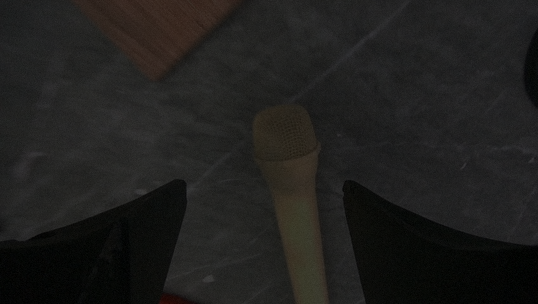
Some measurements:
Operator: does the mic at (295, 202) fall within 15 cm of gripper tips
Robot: Yes.
